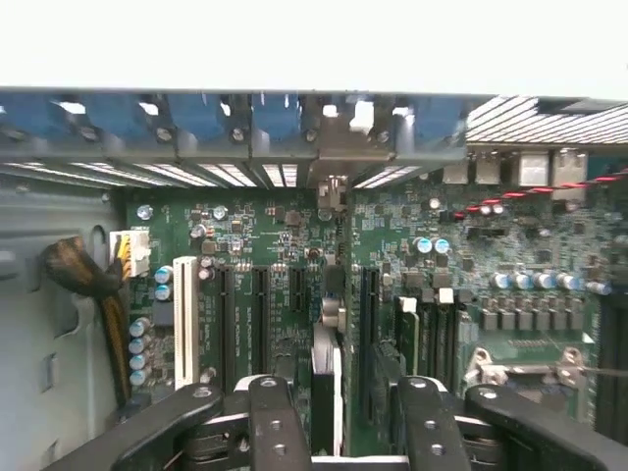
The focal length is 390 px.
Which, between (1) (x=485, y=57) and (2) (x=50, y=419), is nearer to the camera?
(1) (x=485, y=57)

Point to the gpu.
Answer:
[328, 396]

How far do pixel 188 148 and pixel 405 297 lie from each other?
14.6 centimetres

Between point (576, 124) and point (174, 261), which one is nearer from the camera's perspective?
point (576, 124)

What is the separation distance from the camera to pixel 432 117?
0.320 ft

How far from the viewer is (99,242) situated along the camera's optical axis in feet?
0.654

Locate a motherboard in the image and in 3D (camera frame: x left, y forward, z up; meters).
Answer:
(266, 245), at (0.026, 0.218, -0.003)

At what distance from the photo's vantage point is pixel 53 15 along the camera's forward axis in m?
0.064

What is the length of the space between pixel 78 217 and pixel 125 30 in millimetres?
141

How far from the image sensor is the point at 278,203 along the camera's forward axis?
217mm

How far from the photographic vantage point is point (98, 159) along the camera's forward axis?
0.370 ft

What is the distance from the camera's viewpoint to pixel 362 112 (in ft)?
0.360

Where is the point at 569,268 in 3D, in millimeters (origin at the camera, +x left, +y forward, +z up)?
(-152, 226, -17)

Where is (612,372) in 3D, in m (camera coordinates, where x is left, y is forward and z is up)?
(-0.177, 0.226, -0.078)

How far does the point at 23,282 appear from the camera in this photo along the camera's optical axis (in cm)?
14.3

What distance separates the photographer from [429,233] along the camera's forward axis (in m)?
0.221

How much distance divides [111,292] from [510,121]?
0.175 meters

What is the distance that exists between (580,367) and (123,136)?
0.263 metres
